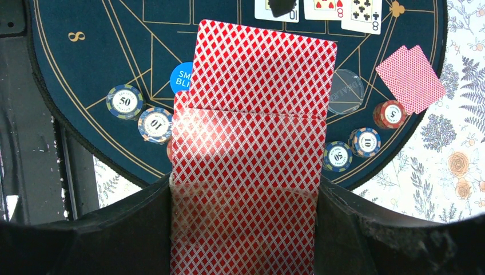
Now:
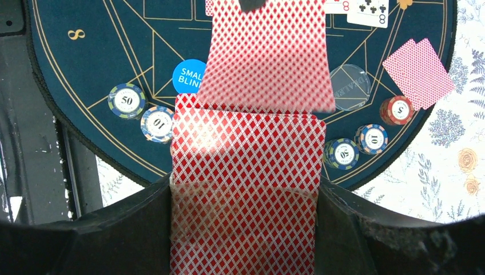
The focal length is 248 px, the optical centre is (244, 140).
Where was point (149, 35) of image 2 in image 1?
[148, 38]
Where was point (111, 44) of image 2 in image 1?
[110, 46]
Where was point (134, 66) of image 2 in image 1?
[133, 68]
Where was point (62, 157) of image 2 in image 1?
[59, 156]
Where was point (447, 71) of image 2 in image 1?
[438, 77]
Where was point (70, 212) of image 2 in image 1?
[66, 212]
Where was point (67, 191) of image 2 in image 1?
[63, 190]
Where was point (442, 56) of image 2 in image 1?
[434, 62]
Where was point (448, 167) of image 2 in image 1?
[440, 171]
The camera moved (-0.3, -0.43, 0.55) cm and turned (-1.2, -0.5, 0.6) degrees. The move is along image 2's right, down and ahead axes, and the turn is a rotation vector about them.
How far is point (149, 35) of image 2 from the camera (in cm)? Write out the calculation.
Same point in image 1: (148, 38)
Lens distortion: small
Without the rotation = (148, 38) rotated by (1.2, 0.5, -0.6) degrees = (149, 33)
Disparity in y = 33 − 35 = -2 px, too small to triangulate
Depth ≈ 30.5 cm
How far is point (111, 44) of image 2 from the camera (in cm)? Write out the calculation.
Same point in image 1: (110, 46)
Lens distortion: small
Without the rotation = (110, 46) rotated by (1.2, 0.5, -0.6) degrees = (111, 42)
Disparity in y = 42 − 44 = -2 px, too small to triangulate
Depth ≈ 29.5 cm
